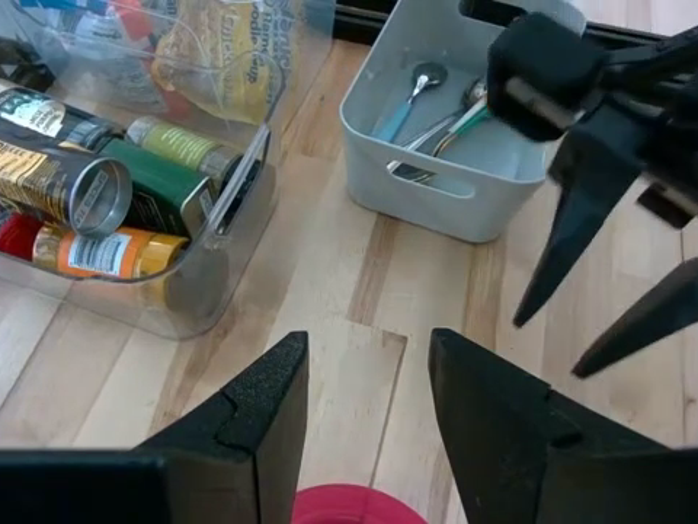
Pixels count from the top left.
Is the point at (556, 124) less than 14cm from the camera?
No.
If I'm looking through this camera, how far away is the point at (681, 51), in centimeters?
17.4
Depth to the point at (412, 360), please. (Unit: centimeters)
30.6
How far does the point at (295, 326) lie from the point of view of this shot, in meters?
0.313
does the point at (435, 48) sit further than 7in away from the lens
Yes.
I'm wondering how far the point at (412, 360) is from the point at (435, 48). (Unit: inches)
11.2
